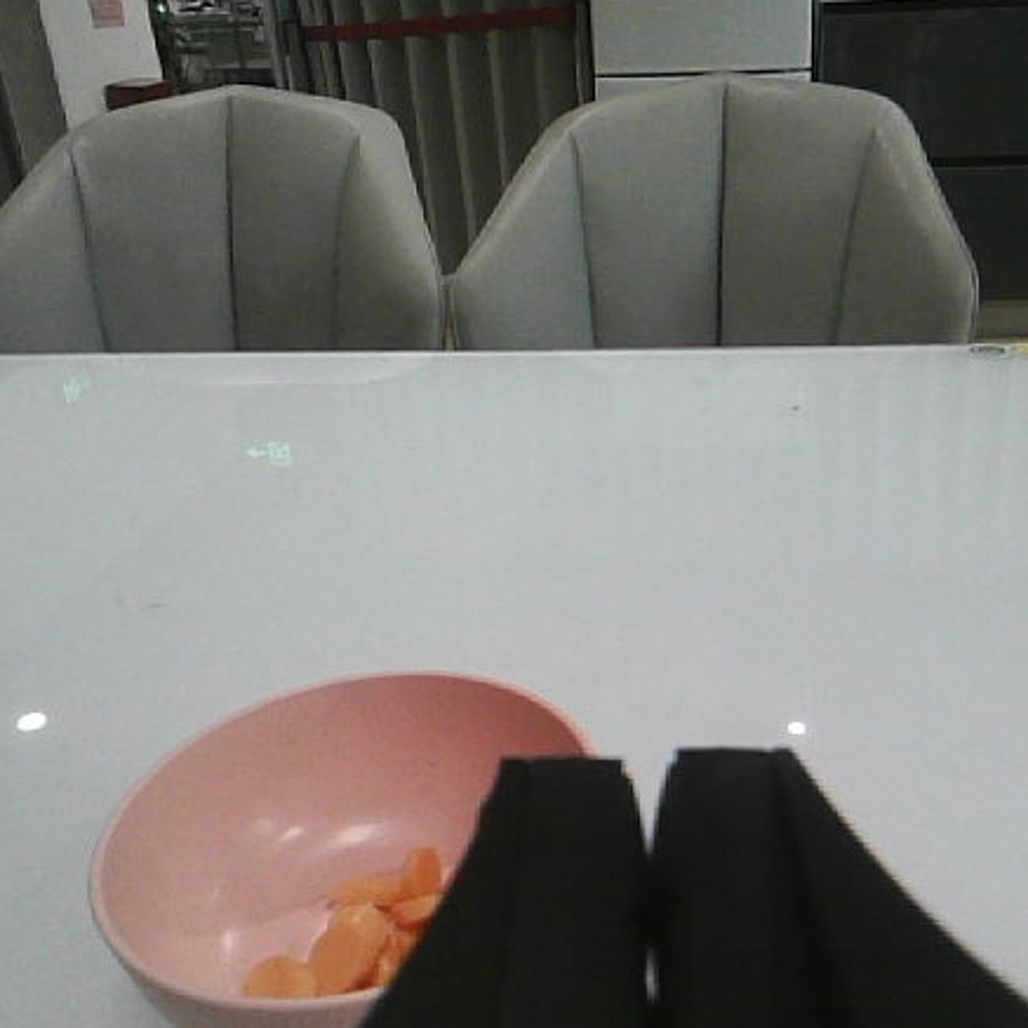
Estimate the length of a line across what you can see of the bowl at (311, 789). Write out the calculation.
True size: about 13.4 cm
Opposite edges: (161, 1010), (437, 674)
Size in the image = sqrt((437 - 161)^2 + (1010 - 674)^2) = 435 px
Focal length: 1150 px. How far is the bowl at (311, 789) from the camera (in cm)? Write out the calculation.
Distance from the camera = focal length * true size / size in the image = 1150 * 13.4 / 435 = 35.4 cm
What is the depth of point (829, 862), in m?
0.09
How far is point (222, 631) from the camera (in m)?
0.52
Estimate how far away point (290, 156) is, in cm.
111.8
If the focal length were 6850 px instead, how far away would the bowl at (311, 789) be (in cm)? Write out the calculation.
Distance from the camera = focal length * true size / size in the image = 6850 * 13.4 / 435 = 211.0 cm
